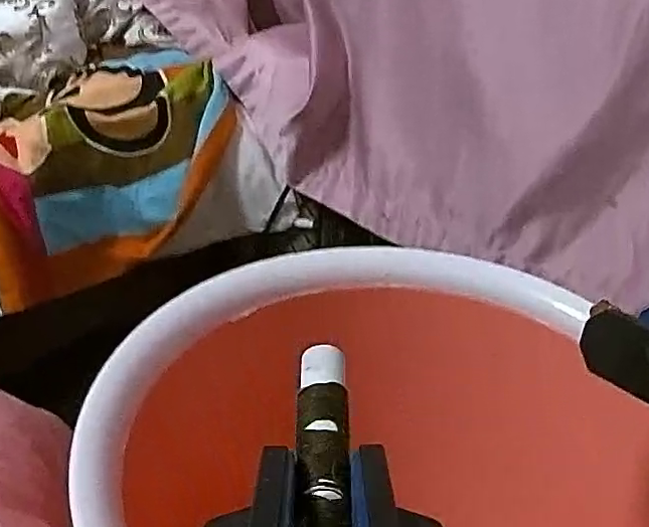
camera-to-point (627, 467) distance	27.1 cm
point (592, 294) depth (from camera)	49.7 cm
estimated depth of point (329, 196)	67.1 cm
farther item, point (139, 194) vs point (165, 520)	Point (139, 194)
